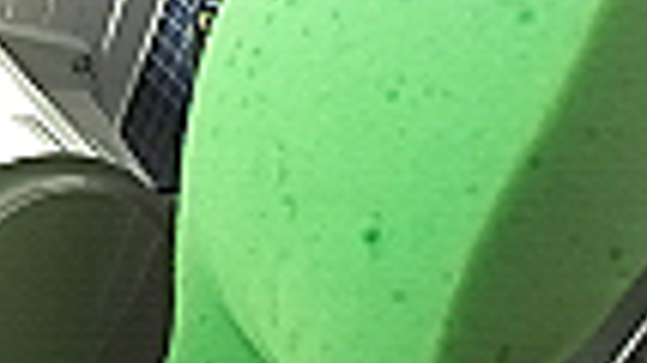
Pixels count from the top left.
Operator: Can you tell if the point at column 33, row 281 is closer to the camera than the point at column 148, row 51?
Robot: Yep
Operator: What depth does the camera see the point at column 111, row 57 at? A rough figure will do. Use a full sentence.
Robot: The point at column 111, row 57 is at a depth of 134cm.
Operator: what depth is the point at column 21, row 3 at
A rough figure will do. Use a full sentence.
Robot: The distance from the camera to the point at column 21, row 3 comes out to 108cm.
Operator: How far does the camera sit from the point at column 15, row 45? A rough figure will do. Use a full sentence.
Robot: The depth at the point at column 15, row 45 is 105cm.
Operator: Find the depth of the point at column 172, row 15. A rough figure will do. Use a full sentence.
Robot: In camera coordinates, the point at column 172, row 15 has a depth of 120cm.
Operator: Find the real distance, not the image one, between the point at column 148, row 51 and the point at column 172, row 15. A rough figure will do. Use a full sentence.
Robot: The point at column 172, row 15 lies at a distance from the point at column 148, row 51 of about 13cm.
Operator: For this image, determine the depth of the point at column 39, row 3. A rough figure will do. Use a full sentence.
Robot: The distance between the lens and the point at column 39, row 3 is 112cm.
